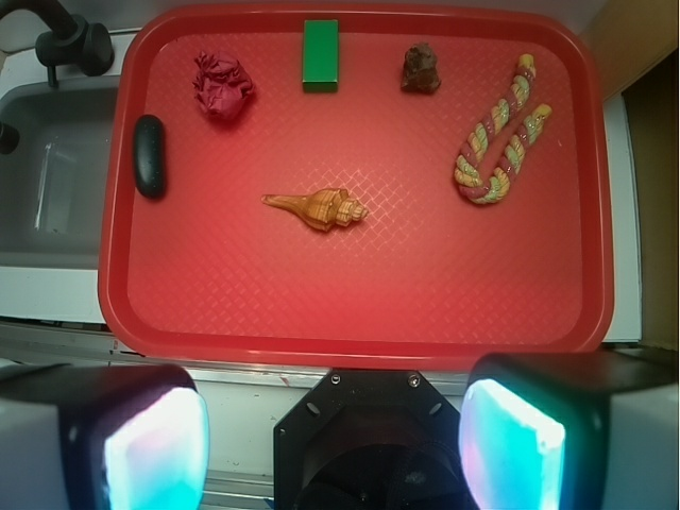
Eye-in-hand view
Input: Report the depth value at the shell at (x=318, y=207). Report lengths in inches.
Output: 10.6 inches
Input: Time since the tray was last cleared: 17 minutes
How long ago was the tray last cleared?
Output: 17 minutes ago
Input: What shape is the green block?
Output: It is a rectangular block.
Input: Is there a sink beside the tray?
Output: Yes, on the left.
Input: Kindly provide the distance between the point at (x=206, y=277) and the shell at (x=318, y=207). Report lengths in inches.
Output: 4.4 inches
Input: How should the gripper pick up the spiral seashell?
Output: Grip it gently around its wider middle part, since the thin end could snap.
